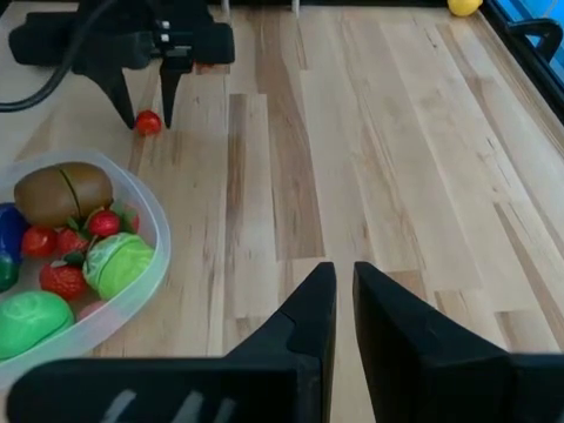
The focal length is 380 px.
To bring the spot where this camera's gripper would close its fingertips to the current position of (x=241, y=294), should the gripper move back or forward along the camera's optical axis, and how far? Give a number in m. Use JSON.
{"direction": "forward", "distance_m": 0.207}

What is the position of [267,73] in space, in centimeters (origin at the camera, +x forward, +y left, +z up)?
(49.6, 1.8, 17.9)

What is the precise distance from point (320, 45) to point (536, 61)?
1.000ft

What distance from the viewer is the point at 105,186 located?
31.0 centimetres

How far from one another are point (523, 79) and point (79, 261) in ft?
1.876

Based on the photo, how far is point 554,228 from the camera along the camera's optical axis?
13.84 inches

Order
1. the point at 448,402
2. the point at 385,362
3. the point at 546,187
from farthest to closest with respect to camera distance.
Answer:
the point at 546,187 > the point at 385,362 > the point at 448,402

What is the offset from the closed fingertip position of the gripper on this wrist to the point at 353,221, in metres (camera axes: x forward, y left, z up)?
(0.251, -0.049, 0.010)

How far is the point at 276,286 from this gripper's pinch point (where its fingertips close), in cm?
21.7

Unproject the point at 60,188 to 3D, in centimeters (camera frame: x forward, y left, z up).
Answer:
(30.0, 16.6, 1.7)

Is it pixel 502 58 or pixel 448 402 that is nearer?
pixel 448 402

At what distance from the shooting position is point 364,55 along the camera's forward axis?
1.720 feet

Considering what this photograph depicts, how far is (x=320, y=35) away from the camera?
0.553 meters

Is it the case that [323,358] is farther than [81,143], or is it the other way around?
[81,143]

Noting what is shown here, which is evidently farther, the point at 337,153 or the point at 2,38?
the point at 2,38

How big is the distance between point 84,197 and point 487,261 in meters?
0.342

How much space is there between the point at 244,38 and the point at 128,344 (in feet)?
1.428

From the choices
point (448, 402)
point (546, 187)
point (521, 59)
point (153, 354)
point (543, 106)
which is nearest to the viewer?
point (448, 402)

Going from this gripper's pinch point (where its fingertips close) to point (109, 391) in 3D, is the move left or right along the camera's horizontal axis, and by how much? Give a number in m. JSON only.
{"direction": "left", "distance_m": 0.036}

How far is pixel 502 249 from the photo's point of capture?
338mm

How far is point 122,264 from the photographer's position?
0.894 ft

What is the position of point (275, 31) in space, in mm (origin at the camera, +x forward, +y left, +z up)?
(559, 8, 265)

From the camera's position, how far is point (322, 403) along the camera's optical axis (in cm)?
6.1

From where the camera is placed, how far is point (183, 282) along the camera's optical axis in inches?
12.66

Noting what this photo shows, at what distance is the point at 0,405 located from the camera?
26.8 centimetres

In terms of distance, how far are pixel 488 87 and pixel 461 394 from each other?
54.5cm

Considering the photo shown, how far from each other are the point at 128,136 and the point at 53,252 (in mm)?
160
